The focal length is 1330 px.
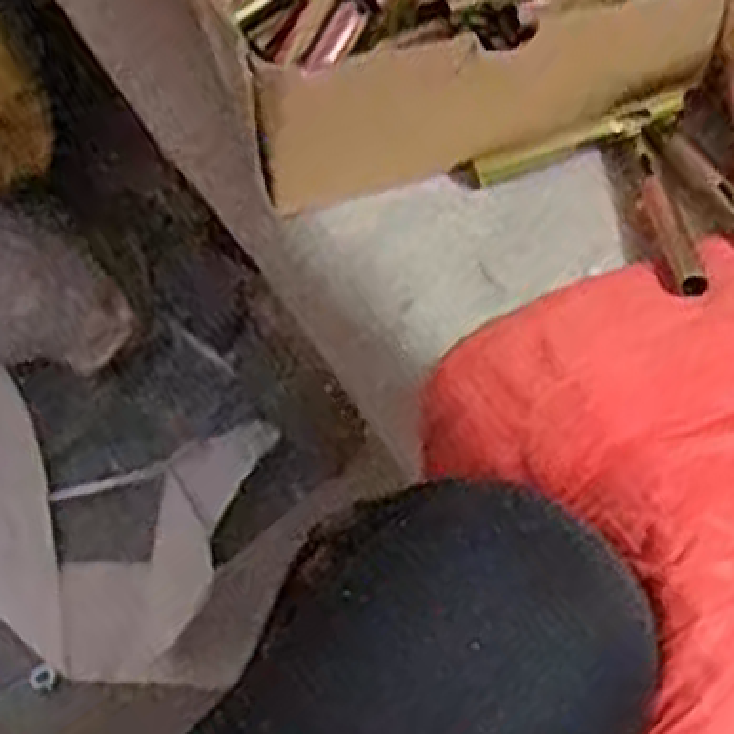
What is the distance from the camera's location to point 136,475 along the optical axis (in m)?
0.966

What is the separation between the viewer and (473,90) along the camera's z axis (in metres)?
0.492

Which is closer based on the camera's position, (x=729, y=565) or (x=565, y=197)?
(x=729, y=565)

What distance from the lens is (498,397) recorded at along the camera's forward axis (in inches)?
17.32

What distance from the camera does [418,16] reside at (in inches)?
19.41

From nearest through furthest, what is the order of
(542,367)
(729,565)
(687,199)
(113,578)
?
(729,565)
(542,367)
(687,199)
(113,578)

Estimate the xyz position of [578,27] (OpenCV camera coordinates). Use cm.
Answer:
(7.7, -12.3, 48.2)

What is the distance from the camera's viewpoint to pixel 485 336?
0.460m

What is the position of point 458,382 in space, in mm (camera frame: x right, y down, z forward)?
(32, 5, 456)

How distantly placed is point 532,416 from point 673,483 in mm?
52

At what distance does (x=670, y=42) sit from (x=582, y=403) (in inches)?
6.23

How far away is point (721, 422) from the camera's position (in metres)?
0.425

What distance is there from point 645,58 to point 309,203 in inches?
5.52

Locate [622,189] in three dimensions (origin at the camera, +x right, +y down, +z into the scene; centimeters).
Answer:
(9.8, -6.8, 50.7)

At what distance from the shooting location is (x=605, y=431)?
42.0 centimetres

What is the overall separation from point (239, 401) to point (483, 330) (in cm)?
52.3

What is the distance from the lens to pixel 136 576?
36.77 inches

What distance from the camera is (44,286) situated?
1038 millimetres

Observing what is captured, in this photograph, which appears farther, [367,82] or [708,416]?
[367,82]

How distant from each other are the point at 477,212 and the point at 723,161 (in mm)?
96

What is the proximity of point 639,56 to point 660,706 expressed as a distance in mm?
253

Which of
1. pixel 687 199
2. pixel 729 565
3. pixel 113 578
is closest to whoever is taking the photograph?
pixel 729 565

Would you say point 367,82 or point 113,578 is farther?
point 113,578
